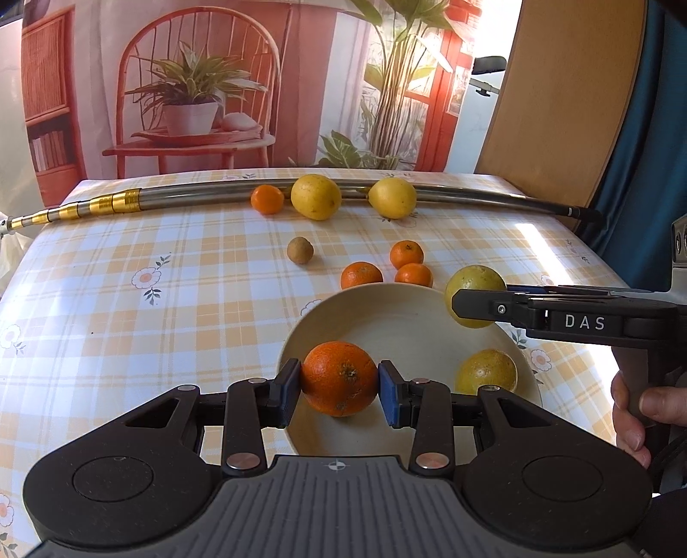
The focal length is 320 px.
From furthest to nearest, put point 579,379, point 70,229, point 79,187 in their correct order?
1. point 79,187
2. point 70,229
3. point 579,379

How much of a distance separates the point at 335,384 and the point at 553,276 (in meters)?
0.398

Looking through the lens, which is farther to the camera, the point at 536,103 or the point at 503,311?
the point at 536,103

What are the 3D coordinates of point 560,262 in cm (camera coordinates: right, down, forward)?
(34.8, -4.4, 41.2)

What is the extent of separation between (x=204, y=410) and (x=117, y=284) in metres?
0.247

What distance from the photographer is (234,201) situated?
0.390 m

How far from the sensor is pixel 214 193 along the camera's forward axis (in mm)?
374

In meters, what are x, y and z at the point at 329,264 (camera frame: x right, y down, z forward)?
(-0.008, -0.026, 0.325)

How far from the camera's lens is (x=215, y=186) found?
373 mm

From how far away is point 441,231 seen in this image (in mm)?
411

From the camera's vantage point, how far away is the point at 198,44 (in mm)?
516

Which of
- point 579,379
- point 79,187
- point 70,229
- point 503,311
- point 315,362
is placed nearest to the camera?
point 315,362

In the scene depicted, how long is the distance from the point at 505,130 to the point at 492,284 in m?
0.658

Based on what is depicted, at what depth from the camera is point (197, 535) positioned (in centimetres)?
3.7

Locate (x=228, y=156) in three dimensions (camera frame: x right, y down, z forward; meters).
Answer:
(-0.275, -0.338, 0.735)

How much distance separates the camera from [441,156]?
0.838 metres

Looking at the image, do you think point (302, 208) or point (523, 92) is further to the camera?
point (523, 92)

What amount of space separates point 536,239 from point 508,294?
0.379m

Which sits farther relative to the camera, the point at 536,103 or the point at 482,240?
the point at 536,103

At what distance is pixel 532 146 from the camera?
61.4cm

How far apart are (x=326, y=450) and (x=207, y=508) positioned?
0.147 m

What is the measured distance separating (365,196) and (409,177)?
0.169 meters

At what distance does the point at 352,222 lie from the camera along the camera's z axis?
0.395 metres
